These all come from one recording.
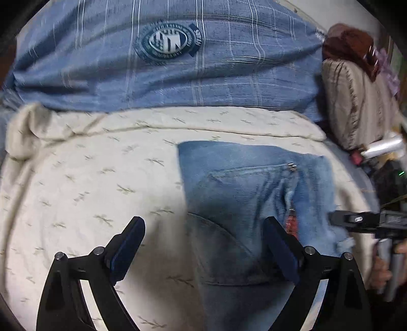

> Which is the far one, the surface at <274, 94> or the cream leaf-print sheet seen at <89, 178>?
The surface at <274, 94>, by depth.
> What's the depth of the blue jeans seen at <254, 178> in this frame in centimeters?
Approximately 14.3 cm.
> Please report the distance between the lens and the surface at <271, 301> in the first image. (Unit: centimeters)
Somewhere near 7.8 cm.
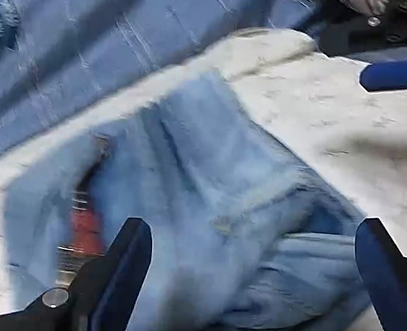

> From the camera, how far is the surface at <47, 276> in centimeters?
That's 18.7 cm.
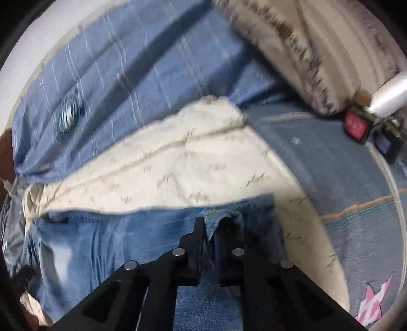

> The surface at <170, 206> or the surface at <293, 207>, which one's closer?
The surface at <293, 207>, I think.
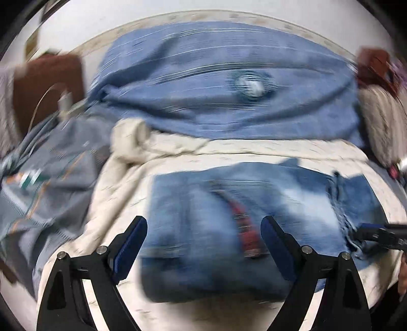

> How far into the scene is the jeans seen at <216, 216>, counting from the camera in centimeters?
Approximately 17.4 cm.
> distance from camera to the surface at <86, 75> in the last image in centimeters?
Its depth is about 58.4 cm.
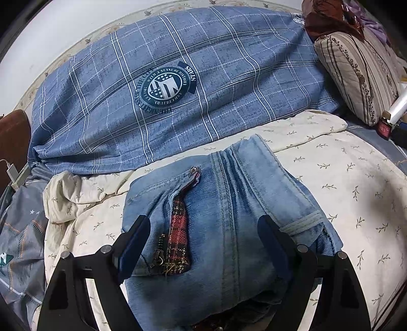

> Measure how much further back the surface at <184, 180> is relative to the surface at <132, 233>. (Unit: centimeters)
Looks like 8.7 cm.
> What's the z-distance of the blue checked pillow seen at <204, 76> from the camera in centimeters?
Maybe 33.1 cm.
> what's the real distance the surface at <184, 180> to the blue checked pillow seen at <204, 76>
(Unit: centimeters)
They're about 29.6 cm apart.
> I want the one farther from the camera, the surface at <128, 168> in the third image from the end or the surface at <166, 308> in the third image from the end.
It would be the surface at <128, 168> in the third image from the end.
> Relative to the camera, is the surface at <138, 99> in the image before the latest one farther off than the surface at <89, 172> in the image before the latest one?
yes
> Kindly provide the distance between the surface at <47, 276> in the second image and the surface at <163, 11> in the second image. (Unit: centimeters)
I'd say 43.4 cm.
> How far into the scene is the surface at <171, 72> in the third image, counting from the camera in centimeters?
27.8 cm.
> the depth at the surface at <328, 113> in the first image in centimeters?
Roughly 40.8 cm from the viewpoint.
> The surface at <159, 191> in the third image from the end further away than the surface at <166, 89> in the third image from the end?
no
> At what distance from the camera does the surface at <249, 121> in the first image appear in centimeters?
It's about 31.1 cm away.
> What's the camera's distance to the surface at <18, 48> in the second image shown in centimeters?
Approximately 45.3 cm.
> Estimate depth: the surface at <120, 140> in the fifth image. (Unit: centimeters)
Approximately 33.9 cm.
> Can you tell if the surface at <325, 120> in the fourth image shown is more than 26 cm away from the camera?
yes
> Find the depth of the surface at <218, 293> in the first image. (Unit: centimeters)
About 9.6 cm.
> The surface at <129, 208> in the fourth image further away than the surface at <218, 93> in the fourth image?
no
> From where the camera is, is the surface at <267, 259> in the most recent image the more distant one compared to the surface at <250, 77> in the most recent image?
no
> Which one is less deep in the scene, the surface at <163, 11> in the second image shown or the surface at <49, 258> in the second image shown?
The surface at <49, 258> in the second image shown is the nearer one.
